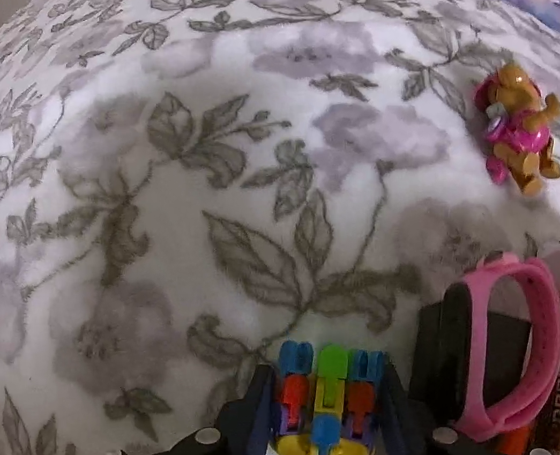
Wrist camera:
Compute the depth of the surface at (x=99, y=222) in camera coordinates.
15.3 cm.
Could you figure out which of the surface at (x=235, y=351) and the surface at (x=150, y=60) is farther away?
The surface at (x=150, y=60).
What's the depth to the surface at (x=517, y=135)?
13.2 cm.
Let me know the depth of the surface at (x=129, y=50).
20.6 cm.
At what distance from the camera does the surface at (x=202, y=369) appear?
12.5 cm.
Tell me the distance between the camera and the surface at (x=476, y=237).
13.9 cm.
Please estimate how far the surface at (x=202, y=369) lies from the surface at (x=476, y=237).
14.0 cm.
